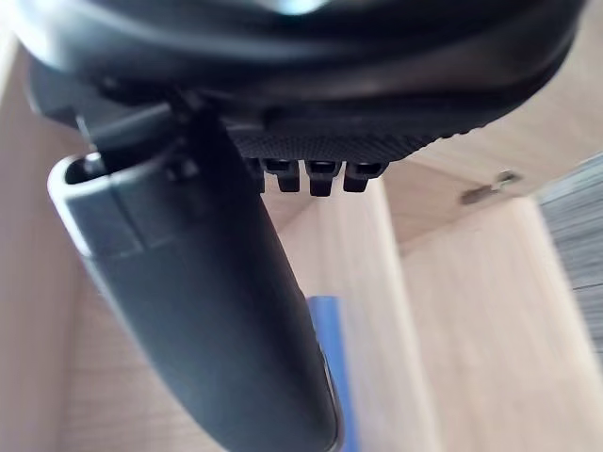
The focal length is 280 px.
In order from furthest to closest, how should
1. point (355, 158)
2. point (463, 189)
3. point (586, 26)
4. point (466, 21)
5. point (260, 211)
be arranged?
point (463, 189) → point (586, 26) → point (355, 158) → point (260, 211) → point (466, 21)

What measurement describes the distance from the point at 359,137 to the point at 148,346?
6.6 cm

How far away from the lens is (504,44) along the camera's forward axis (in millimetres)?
45

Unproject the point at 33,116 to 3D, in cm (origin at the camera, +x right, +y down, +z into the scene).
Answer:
(-27.6, -11.2, 28.3)

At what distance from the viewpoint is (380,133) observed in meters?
0.066

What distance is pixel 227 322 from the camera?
0.060 m

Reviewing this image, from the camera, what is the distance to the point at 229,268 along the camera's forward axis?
5.7 cm

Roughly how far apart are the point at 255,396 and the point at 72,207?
5.6cm

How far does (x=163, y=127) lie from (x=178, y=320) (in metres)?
0.037

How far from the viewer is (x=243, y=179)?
2.27 inches

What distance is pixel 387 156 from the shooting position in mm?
85

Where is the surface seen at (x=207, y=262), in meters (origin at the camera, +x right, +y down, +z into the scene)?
(-0.019, 0.007, 0.055)

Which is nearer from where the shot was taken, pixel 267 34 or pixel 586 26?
pixel 267 34

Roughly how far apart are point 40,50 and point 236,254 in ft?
0.154

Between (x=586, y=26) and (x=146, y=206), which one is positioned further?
(x=586, y=26)

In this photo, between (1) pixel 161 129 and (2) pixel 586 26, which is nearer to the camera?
(1) pixel 161 129

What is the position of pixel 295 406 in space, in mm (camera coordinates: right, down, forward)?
(-3, 46, 73)

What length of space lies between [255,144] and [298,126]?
15mm

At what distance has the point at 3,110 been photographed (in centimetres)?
23.3

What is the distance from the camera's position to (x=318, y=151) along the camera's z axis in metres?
0.080

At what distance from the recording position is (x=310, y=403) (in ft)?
0.249

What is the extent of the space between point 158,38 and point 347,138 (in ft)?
0.139

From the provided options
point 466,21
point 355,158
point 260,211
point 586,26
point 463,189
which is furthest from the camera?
point 463,189
